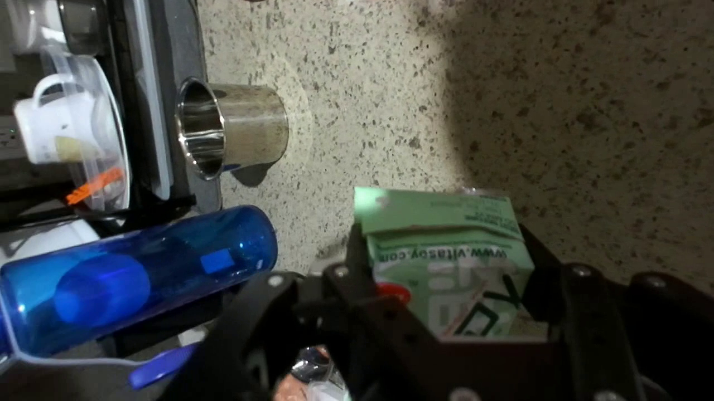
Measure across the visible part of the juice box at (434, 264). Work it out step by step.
Actual span ~ 5.6 cm
Endpoints: (368, 260), (533, 270)
Span in the image = sqrt((533 - 368)**2 + (270 - 260)**2) = 165 px
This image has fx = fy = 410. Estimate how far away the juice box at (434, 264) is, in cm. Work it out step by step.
Distance from the camera = focal length * actual span / span in the image = 410 * 5.6 / 165 = 13.9 cm
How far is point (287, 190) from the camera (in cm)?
43.9
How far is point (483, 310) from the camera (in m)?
0.14
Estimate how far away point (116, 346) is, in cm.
46.8
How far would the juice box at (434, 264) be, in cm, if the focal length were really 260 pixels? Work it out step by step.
Distance from the camera = focal length * actual span / span in the image = 260 * 5.6 / 165 = 8.8 cm
